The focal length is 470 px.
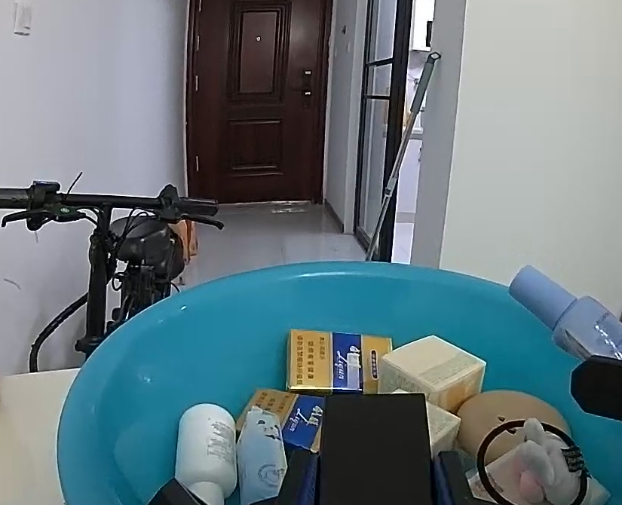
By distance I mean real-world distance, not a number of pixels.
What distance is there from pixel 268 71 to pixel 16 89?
3039mm

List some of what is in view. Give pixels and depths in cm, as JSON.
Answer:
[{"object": "round blue plastic basin", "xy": [105, 378], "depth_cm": 23.9}]

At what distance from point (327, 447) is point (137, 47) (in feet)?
8.225

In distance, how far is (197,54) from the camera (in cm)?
367.6

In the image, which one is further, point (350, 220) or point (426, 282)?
point (350, 220)

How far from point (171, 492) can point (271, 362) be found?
0.180 metres

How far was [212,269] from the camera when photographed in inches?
112.97

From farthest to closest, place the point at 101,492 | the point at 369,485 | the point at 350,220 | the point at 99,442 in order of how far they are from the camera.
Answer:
1. the point at 350,220
2. the point at 99,442
3. the point at 101,492
4. the point at 369,485

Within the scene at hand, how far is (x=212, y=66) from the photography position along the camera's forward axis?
12.220ft

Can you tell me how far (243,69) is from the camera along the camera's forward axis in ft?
12.373

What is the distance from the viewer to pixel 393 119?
2.444m

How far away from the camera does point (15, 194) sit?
0.638 metres

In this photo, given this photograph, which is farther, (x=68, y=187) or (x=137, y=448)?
(x=68, y=187)

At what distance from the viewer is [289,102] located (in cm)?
390.6

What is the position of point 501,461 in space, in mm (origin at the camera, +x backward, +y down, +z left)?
(-184, 95, -87)

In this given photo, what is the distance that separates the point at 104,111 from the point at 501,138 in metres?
1.534

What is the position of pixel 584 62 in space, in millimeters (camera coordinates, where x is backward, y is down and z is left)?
(-1361, -736, -930)

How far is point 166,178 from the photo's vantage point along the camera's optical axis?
314.7 centimetres
